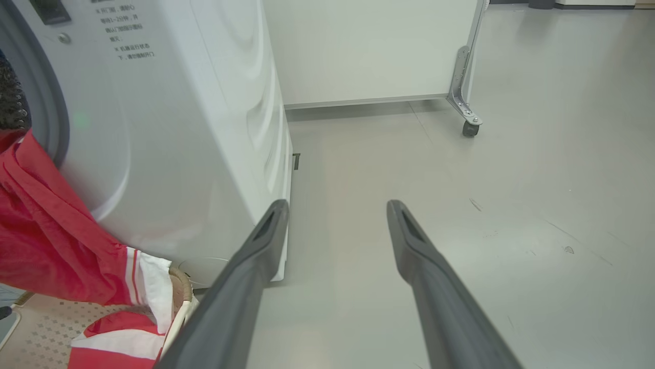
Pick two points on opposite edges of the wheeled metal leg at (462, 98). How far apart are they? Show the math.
Actual span ~ 26.4 cm
Edge pixels: (456, 60), (468, 136)
Span in the image = sqrt((468 - 456)**2 + (136 - 60)**2) = 77 px
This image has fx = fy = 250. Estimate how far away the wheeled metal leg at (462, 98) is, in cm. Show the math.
Distance = focal length * actual span / span in the image = 250 * 26.4 / 77 = 85.7 cm
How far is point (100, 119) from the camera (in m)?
0.25
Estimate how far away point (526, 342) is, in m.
0.41
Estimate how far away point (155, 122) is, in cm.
24.1
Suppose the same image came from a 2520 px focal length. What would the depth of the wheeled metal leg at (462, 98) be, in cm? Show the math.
Distance = focal length * actual span / span in the image = 2520 * 26.4 / 77 = 864.0 cm
